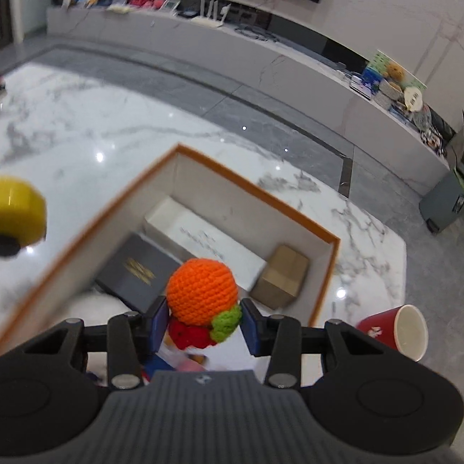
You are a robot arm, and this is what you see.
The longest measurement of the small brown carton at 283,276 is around 8 centimetres.
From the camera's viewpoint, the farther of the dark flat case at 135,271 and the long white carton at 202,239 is the long white carton.
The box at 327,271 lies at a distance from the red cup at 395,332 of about 13 centimetres.
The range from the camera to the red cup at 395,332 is 24 centimetres.
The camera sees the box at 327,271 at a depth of 25 centimetres.
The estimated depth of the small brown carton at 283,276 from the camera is 29 centimetres.
